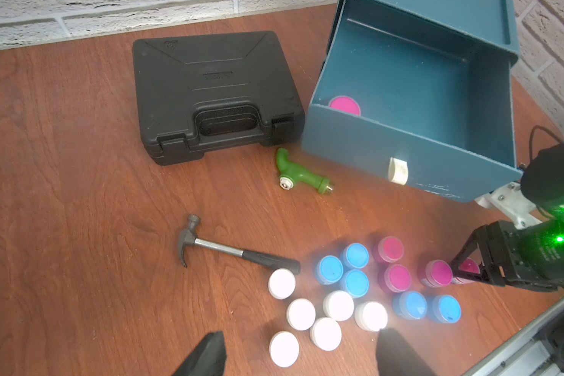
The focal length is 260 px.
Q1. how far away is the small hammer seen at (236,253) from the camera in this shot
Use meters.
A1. 0.354

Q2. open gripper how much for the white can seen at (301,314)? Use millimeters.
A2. 36

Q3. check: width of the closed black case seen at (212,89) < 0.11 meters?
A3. No

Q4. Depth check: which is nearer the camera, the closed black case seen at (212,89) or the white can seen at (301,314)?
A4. white can

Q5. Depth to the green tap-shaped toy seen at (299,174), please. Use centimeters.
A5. 40.0

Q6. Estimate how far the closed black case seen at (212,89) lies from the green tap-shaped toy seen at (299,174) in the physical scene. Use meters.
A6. 0.178

